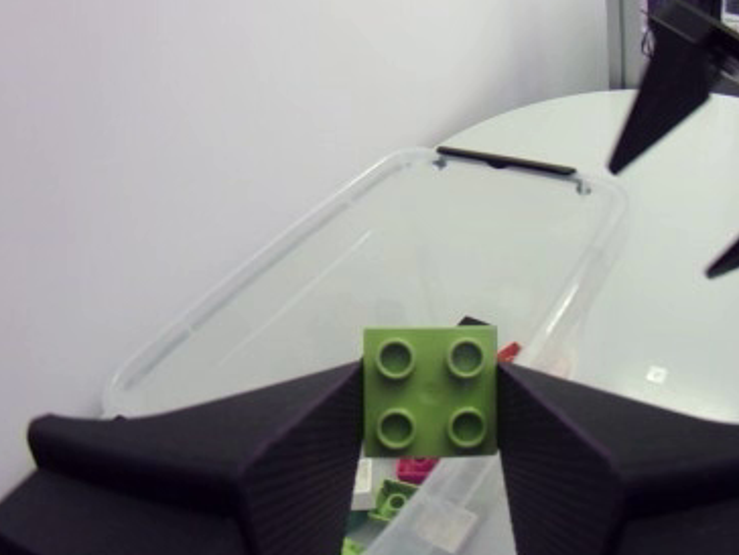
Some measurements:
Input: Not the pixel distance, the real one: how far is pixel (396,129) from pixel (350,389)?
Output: about 657 millimetres
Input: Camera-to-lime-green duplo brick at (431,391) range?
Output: about 99 millimetres
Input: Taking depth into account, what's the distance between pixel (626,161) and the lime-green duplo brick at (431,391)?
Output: about 160 millimetres
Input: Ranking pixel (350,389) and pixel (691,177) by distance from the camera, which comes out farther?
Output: pixel (691,177)
